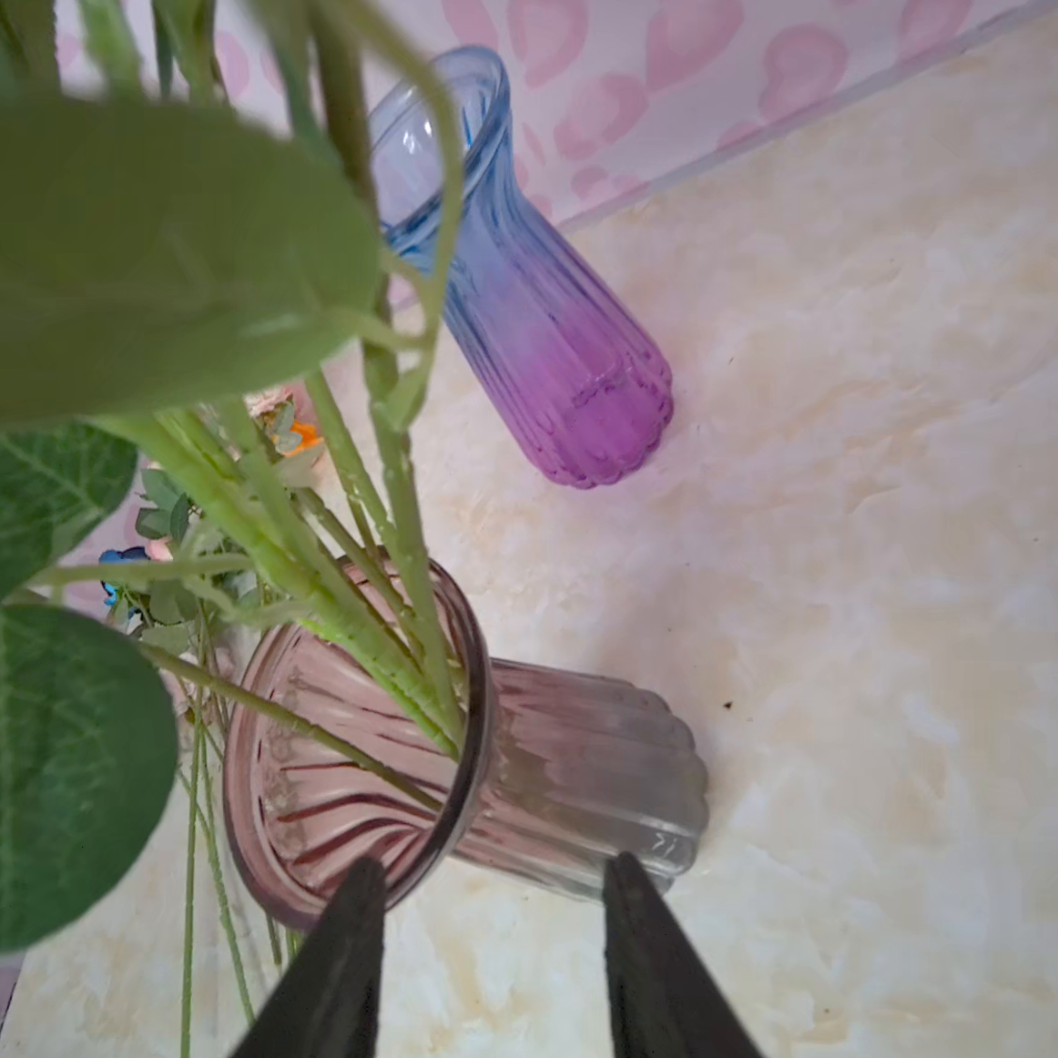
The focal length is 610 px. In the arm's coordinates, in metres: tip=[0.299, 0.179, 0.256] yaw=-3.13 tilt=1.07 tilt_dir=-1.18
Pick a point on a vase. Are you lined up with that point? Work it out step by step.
Vase: pixel (563, 357)
Where the gripper would land if lowered straight down: (790, 883)
Gap right in the image ≈ -0.039 m
Gap up in the image ≈ 0.228 m
Image right, in the arm's axes = (cos(yaw), sin(yaw)) = (cos(-3.13), sin(-3.13)) = (-1.000, -0.012)
Image up, in the arm's axes = (-sin(yaw), cos(yaw)) = (0.012, -1.000)
Move = gap right × image right + gap up × image up = -0.039 × (-1.000, -0.012) + 0.228 × (0.012, -1.000) = (0.042, -0.228) m
Goal = tip + move = (0.299, 0.179) + (0.042, -0.228) = (0.341, -0.049) m
Distance to move = √(0.042² + (-0.228)²) = 0.232 m
Lined up (within 0.02 m)? 0.232 ≥ 0.02, so no
